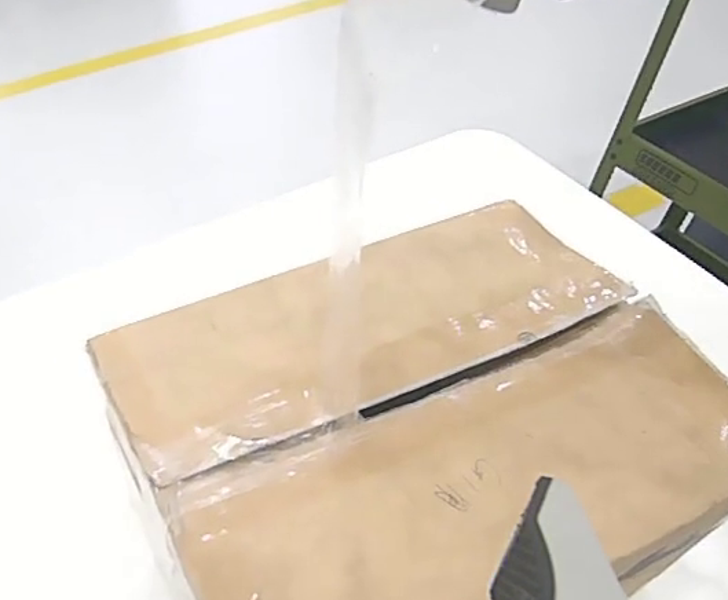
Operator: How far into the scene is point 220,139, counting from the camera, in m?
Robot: 2.065 m
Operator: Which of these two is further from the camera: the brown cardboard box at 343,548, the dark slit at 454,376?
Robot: The dark slit
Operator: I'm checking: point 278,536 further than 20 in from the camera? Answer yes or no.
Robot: No
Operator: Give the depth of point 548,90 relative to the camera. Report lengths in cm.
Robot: 252.1 cm
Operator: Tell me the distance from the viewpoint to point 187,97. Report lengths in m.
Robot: 2.232 m
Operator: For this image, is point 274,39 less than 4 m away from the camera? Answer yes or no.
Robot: Yes
